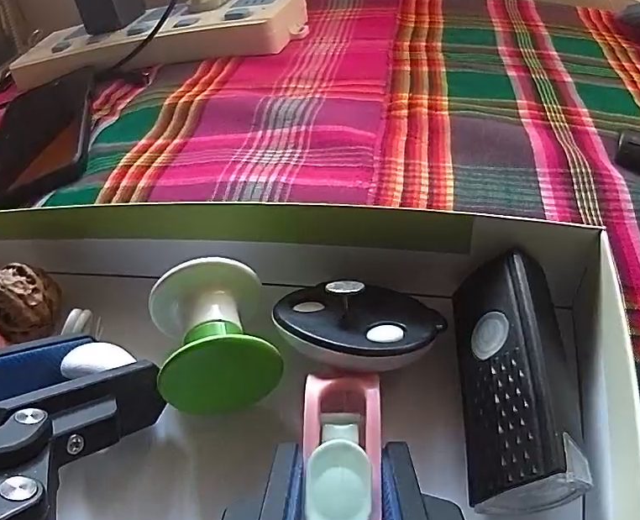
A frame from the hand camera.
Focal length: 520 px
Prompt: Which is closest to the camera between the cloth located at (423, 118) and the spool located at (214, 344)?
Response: It's the spool.

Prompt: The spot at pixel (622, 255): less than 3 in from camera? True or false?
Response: False

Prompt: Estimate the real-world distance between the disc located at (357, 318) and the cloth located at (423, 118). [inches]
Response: My estimate is 5.6 in.

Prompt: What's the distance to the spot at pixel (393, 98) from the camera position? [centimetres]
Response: Approximately 26.0 cm.

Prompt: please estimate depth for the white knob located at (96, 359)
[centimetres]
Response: Maybe 13.4 cm.

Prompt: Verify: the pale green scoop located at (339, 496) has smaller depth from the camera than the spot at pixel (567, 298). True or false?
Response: True

